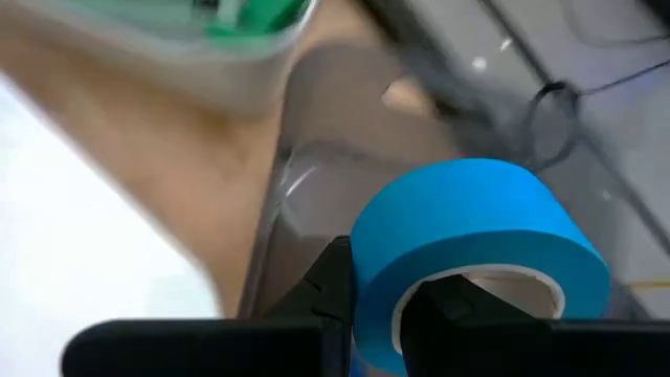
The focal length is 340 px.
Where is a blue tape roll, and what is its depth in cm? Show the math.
Location: (468, 213)
Endpoints: (357, 287), (573, 223)
Span in the image = √((573 - 357)² + (287 - 223)²) = 225 px
Real span ≈ 5.0 cm
Distance from the camera = focal length × real span / span in the image = 340 × 5.0 / 225 = 7.6 cm
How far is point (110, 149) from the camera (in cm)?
16.7
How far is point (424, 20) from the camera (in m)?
0.204
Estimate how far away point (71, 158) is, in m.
0.159
